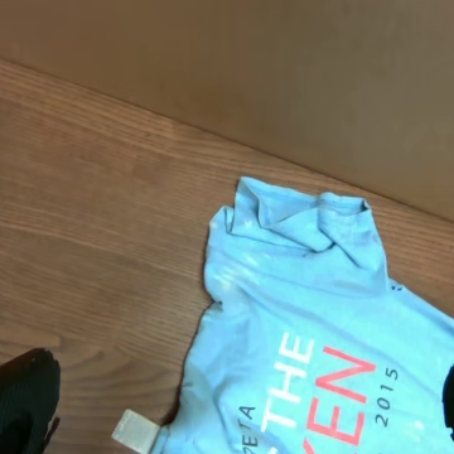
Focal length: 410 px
(1) What horizontal-and-vertical displacement aligns the gripper with the small white tag at pixel (x=136, y=429)?
Solution: Left: 10.5 centimeters and down: 24.9 centimeters
(2) How far past the fingertips, in the pointing direction, is the small white tag at pixel (x=136, y=429)?
Solution: 17.6 centimeters
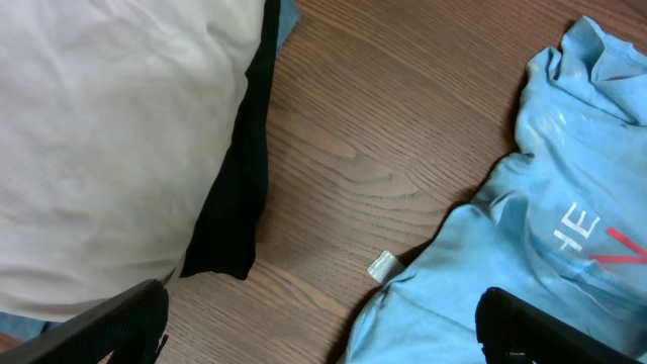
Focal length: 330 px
(3) How far past the fingertips, in the pointing direction, is the dark cloth at pixel (x=220, y=253)?
Solution: 11.0 centimeters
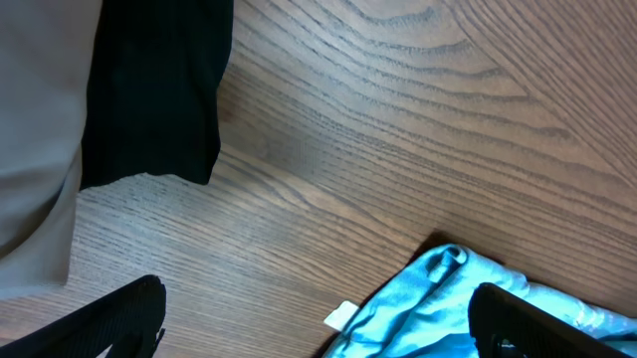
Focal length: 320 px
(4) How far past the fingertips, in the pointing direction, is the dark cloth at pixel (x=162, y=38)?
Solution: 4.0 centimeters
